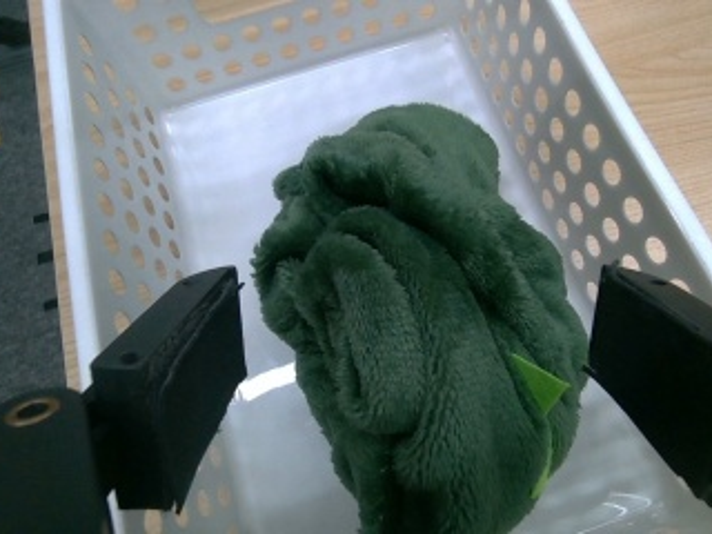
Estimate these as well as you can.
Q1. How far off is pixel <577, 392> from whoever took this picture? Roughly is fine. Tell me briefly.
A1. 0.13 m, roughly.

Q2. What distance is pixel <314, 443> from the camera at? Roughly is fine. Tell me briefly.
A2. About 0.19 m.

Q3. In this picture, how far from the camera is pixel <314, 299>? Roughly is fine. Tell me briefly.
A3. About 0.13 m.

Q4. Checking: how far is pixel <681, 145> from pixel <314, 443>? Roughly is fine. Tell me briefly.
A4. Approximately 0.21 m.

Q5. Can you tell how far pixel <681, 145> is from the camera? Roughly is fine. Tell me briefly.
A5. Somewhere near 0.22 m.

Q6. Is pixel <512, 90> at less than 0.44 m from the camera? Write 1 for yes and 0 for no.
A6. 1

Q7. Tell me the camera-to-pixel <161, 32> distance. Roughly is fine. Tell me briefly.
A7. It's roughly 0.20 m from the lens.

